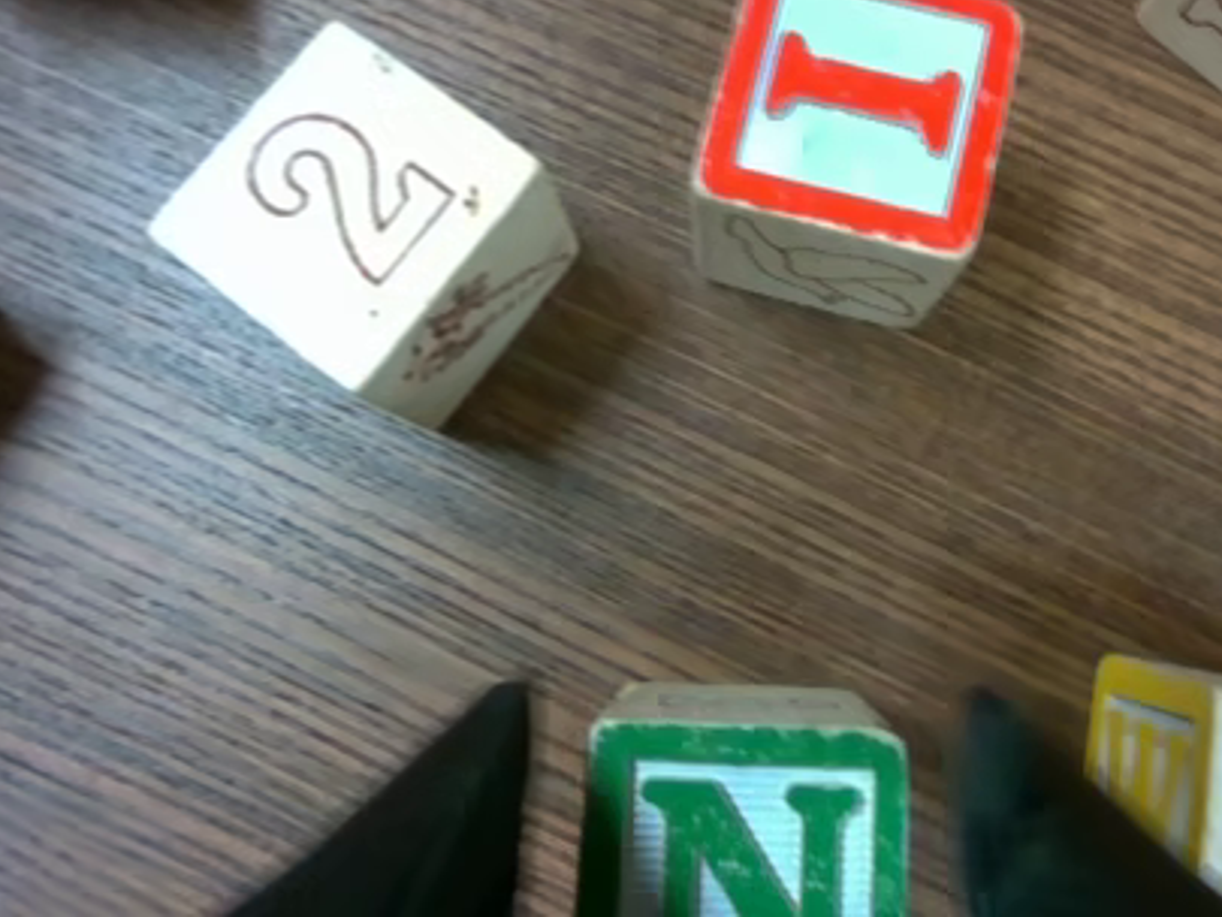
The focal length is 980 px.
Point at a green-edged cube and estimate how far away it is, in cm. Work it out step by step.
Position in the image: (743, 776)
Edges: (586, 800), (906, 800)
Apparent size = 906 − 586 = 320 px
Real size ≈ 2.5 cm
Distance = focal length × real size ÷ apparent size = 980 × 2.5 ÷ 320 = 7.7 cm
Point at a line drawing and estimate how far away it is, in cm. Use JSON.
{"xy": [315, 143], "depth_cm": 10.0}
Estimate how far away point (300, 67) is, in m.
0.10
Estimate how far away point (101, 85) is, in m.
0.13
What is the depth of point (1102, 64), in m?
0.14
